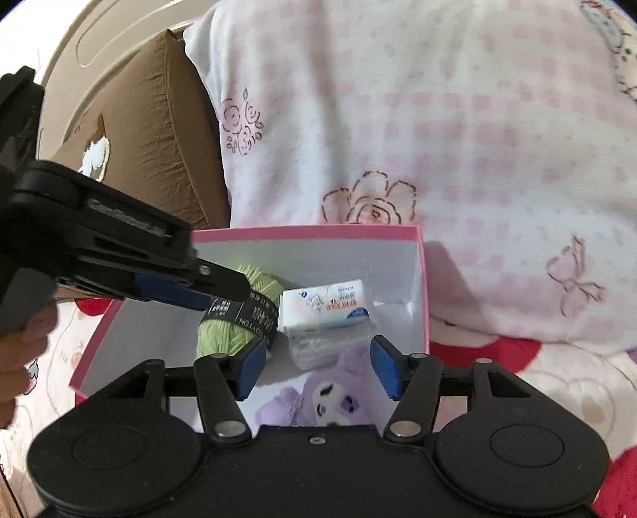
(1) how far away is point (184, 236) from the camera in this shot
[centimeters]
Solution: 10.9 cm or so.
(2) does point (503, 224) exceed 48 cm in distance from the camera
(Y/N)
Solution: N.
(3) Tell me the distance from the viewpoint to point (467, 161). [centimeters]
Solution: Approximately 22.0 cm.
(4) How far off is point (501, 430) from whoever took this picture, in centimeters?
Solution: About 4.9 cm.
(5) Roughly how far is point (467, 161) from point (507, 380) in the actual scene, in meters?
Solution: The distance is about 0.211 m.
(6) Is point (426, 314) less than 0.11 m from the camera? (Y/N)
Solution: N.
